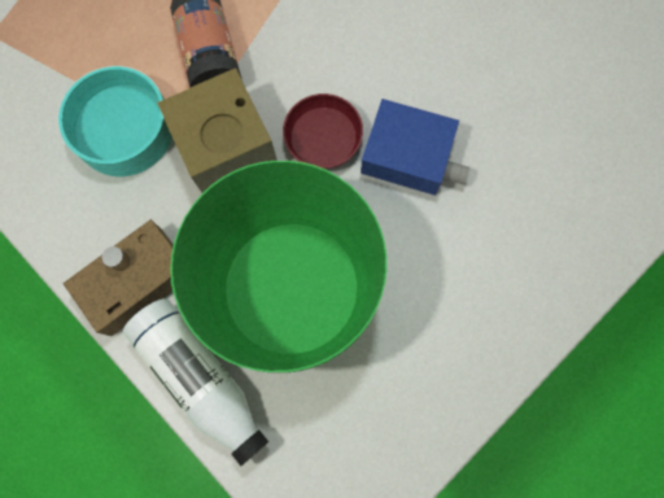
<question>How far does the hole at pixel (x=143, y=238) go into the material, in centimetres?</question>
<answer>0.3</answer>
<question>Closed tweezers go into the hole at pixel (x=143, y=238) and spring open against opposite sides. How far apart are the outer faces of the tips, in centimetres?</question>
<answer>0.9</answer>
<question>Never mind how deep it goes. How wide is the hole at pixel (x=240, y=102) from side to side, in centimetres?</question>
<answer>0.9</answer>
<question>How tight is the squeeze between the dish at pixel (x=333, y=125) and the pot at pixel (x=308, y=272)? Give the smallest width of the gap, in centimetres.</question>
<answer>4.4</answer>
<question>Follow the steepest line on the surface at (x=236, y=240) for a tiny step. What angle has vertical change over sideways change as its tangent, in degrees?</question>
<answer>69</answer>
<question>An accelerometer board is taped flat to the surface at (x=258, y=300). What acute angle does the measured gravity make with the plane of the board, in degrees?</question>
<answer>90</answer>
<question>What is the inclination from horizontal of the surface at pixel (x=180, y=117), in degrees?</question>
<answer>0</answer>
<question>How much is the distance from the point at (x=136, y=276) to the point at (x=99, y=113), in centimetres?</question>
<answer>18.2</answer>
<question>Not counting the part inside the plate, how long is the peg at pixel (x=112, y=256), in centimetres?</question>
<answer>2.0</answer>
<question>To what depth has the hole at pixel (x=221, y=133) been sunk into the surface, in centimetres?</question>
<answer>0.4</answer>
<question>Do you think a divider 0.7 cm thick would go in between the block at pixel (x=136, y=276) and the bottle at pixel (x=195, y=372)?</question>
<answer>yes</answer>
